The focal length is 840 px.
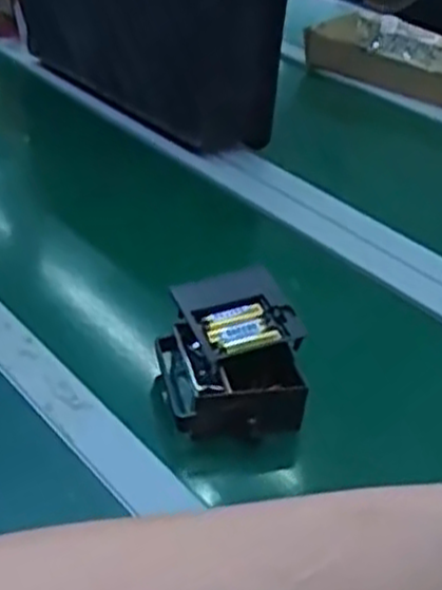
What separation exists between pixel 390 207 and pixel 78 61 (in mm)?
608

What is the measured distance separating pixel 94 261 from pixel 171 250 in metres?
0.158

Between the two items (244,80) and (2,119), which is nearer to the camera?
(244,80)

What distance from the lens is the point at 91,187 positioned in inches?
54.50

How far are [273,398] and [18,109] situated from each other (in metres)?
0.823

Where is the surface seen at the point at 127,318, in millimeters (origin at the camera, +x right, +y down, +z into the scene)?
(-183, 45, 1626)

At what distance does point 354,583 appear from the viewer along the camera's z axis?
0.323 m

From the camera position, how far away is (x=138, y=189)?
1.379 metres

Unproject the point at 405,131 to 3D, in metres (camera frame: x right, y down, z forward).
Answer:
(0.297, -0.264, 1.355)

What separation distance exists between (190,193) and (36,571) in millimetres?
1079

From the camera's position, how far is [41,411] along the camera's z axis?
0.588 meters

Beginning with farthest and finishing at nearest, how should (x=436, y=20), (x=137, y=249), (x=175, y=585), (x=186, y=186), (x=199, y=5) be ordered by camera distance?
(x=436, y=20) → (x=137, y=249) → (x=186, y=186) → (x=199, y=5) → (x=175, y=585)

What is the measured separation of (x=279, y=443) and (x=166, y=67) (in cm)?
59.3

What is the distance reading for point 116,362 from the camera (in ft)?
5.530

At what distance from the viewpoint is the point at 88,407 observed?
23.51 inches

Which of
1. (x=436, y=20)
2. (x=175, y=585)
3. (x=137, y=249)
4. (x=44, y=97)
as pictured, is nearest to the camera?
(x=175, y=585)

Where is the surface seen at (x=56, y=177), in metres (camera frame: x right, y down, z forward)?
(-0.271, -0.193, 1.372)

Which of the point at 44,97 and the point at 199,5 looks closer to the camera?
the point at 199,5

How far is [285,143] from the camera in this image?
1.429 m

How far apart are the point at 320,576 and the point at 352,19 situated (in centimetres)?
129.5

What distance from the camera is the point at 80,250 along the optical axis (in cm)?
152.7

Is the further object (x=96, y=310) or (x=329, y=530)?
(x=96, y=310)

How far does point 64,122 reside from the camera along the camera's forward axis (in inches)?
48.99
